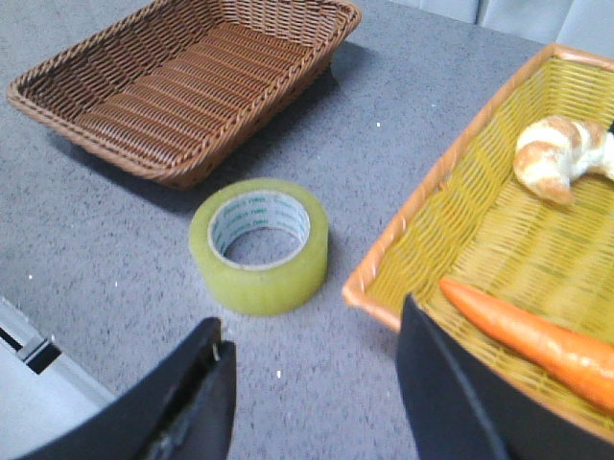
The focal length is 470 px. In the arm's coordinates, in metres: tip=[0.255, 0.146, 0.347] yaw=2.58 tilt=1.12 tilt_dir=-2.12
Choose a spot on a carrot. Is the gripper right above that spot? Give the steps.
Carrot: pixel (578, 359)
Where the gripper would land: below the image
Offset right in the image ≈ 0.159 m
Offset up in the image ≈ 0.083 m
Image right, in the arm's axes = (cos(yaw), sin(yaw)) = (cos(2.58), sin(2.58)) = (-0.846, 0.533)
Image up, in the arm's axes = (-sin(yaw), cos(yaw)) = (-0.533, -0.846)
Move = offset right × image right + offset up × image up = 0.159 × (-0.846, 0.533) + 0.083 × (-0.533, -0.846) = (-0.179, 0.015) m
New position = tip + move = (0.255, 0.146) + (-0.179, 0.015) = (0.076, 0.161) m
Length of the move = √((-0.179)² + 0.015²) = 0.180 m
Lined up (within 0.02 m)? 0.180 ≥ 0.02, so no
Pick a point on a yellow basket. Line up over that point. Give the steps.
Yellow basket: pixel (470, 225)
Where the gripper would land: below the image
Offset right in the image ≈ 0.132 m
Offset up in the image ≈ 0.219 m
Image right, in the arm's axes = (cos(yaw), sin(yaw)) = (cos(2.58), sin(2.58)) = (-0.846, 0.533)
Image up, in the arm's axes = (-sin(yaw), cos(yaw)) = (-0.533, -0.846)
Move = offset right × image right + offset up × image up = 0.132 × (-0.846, 0.533) + 0.219 × (-0.533, -0.846) = (-0.228, -0.115) m
New position = tip + move = (0.255, 0.146) + (-0.228, -0.115) = (0.027, 0.031) m
Length of the move = √((-0.228)² + (-0.115)²) = 0.255 m
Lined up before the move (within 0.02 m)? 0.255 ≥ 0.02, so no
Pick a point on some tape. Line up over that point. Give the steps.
Tape: pixel (273, 287)
Where the gripper would land: below the image
Offset right in the image ≈ -0.033 m
Offset up in the image ≈ 0.148 m
Image right, in the arm's axes = (cos(yaw), sin(yaw)) = (cos(2.58), sin(2.58)) = (-0.846, 0.533)
Image up, in the arm's axes = (-sin(yaw), cos(yaw)) = (-0.533, -0.846)
Move = offset right × image right + offset up × image up = -0.033 × (-0.846, 0.533) + 0.148 × (-0.533, -0.846) = (-0.051, -0.143) m
New position = tip + move = (0.255, 0.146) + (-0.051, -0.143) = (0.204, 0.003) m
Length of the move = √((-0.051)² + (-0.143)²) = 0.152 m
Lined up before the move (within 0.02 m)? 0.152 ≥ 0.02, so no
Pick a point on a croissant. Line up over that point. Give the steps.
Croissant: pixel (559, 148)
Where the gripper would land: below the image
Offset right in the image ≈ 0.212 m
Offset up in the image ≈ 0.272 m
Image right, in the arm's axes = (cos(yaw), sin(yaw)) = (cos(2.58), sin(2.58)) = (-0.846, 0.533)
Image up, in the arm's axes = (-sin(yaw), cos(yaw)) = (-0.533, -0.846)
Move = offset right × image right + offset up × image up = 0.212 × (-0.846, 0.533) + 0.272 × (-0.533, -0.846) = (-0.324, -0.117) m
New position = tip + move = (0.255, 0.146) + (-0.324, -0.117) = (-0.069, 0.029) m
Length of the move = √((-0.324)² + (-0.117)²) = 0.344 m
Lined up before the move (within 0.02 m)? 0.344 ≥ 0.02, so no
